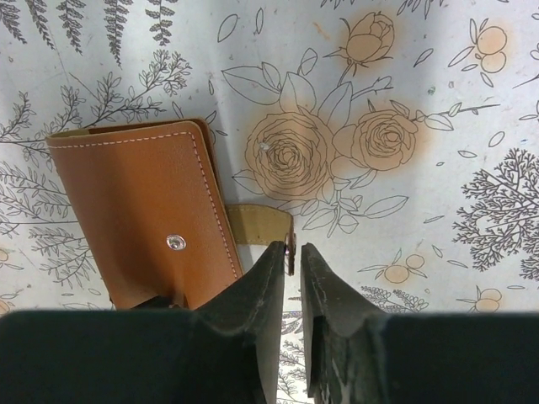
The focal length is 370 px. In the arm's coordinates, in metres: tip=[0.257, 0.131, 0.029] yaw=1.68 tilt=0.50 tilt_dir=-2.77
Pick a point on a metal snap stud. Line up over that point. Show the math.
Metal snap stud: pixel (175, 240)
Where the gripper would land: (300, 223)
Gap right in the picture ≈ -0.054 m
Gap up in the picture ≈ -0.002 m
Picture right, in the arm's axes = (cos(yaw), sin(yaw)) = (cos(1.68), sin(1.68)) = (-0.109, 0.994)
Picture up, in the arm's axes = (-sin(yaw), cos(yaw)) = (-0.994, -0.109)
Move = gap right × picture right + gap up × picture up = -0.054 × (-0.109, 0.994) + (-0.002) × (-0.994, -0.109) = (0.008, -0.053) m
Target = tip + move = (0.257, 0.131) + (0.008, -0.053) = (0.265, 0.078) m
Length of the move = √(0.008² + (-0.053)²) = 0.054 m
Lined up before the move (within 0.02 m)? 0.054 ≥ 0.02, so no
